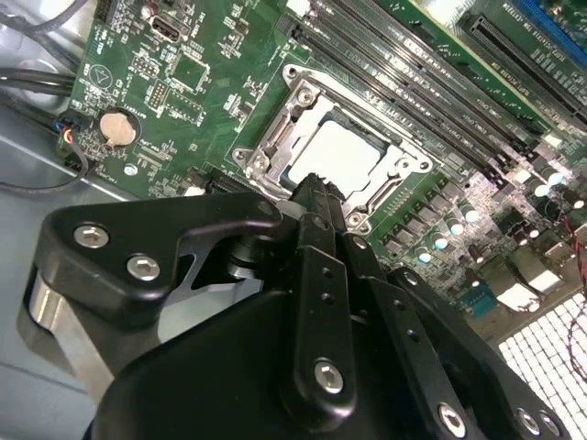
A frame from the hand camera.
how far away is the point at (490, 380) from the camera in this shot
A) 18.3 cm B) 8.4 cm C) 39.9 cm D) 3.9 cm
B
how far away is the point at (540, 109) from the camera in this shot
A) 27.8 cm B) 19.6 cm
B
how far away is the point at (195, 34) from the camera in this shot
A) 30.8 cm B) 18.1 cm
B
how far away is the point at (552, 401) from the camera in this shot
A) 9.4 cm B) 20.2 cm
B
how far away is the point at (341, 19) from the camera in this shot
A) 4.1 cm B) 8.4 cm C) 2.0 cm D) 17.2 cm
D
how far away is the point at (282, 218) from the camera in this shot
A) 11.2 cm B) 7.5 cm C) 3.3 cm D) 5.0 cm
A
